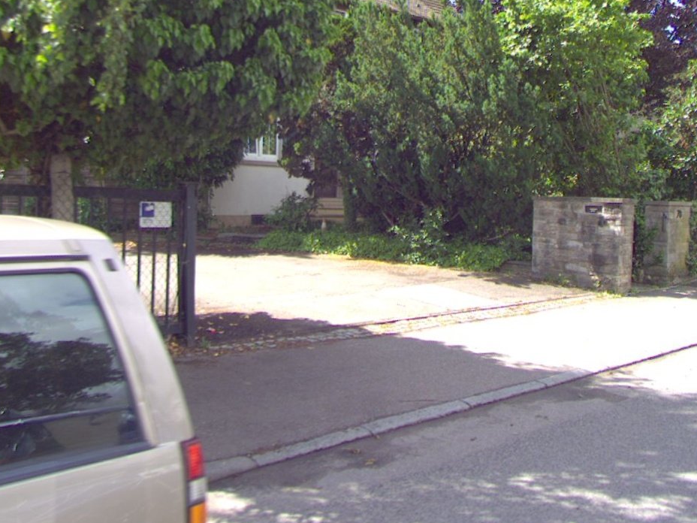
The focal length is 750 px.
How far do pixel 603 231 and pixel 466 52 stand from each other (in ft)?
11.2

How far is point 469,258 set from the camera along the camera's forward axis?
42.5 ft

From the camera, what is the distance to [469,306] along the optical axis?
947 centimetres

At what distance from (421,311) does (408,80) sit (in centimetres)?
450

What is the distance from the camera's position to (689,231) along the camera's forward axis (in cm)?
1319

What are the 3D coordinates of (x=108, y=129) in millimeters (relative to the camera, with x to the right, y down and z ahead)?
(-1906, -1006, 5807)

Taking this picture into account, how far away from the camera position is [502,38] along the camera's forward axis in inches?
462

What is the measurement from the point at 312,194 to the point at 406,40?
708 cm

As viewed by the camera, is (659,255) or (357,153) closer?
(659,255)

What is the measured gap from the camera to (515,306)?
9655mm

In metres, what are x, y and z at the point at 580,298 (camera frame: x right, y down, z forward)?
(3.15, 0.47, 10.35)

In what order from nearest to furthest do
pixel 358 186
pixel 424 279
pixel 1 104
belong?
pixel 1 104, pixel 424 279, pixel 358 186

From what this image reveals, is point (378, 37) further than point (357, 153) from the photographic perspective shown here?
No

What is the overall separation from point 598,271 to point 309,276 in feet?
14.5

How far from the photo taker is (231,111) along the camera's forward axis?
18.4ft

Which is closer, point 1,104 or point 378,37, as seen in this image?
point 1,104

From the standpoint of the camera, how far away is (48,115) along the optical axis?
212 inches

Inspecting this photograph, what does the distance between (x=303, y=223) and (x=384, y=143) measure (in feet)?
8.97

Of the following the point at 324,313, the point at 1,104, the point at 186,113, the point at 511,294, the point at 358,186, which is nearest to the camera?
the point at 186,113

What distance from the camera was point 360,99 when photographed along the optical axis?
13104mm

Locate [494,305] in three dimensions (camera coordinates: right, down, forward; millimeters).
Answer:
(1832, 518, 9536)

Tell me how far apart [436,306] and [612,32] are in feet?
19.4

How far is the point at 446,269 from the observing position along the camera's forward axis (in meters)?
12.1
